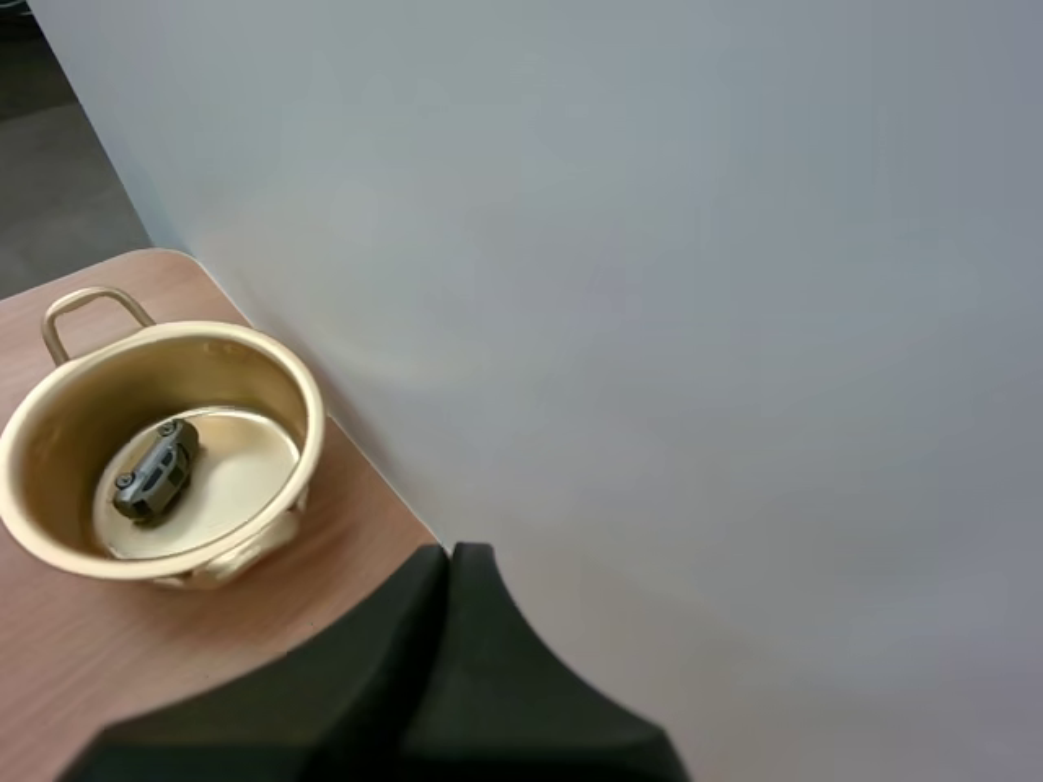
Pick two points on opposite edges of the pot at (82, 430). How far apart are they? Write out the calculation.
Actual size ~ 16.7 cm
Opposite edges: (18, 409), (305, 492)
Size in the image = sqrt((305 - 18)**2 + (492 - 409)**2) = 299 px
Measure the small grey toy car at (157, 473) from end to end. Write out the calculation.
Actual size ~ 6.5 cm
Opposite edges: (124, 514), (194, 430)
Size in the image = sqrt((194 - 124)**2 + (514 - 430)**2) = 109 px
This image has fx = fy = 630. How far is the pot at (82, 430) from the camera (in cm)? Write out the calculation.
Distance from the camera = focal length * actual size / size in the image = 630 * 16.7 / 299 = 35.2 cm
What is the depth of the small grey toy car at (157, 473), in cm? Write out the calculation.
Distance from the camera = focal length * actual size / size in the image = 630 * 6.5 / 109 = 37.6 cm
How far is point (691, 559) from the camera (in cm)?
18.4
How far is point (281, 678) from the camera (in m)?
0.063
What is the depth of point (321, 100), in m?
0.208
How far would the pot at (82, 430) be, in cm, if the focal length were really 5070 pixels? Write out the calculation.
Distance from the camera = focal length * actual size / size in the image = 5070 * 16.7 / 299 = 283.2 cm
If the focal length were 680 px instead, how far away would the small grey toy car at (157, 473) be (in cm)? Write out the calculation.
Distance from the camera = focal length * actual size / size in the image = 680 * 6.5 / 109 = 40.6 cm
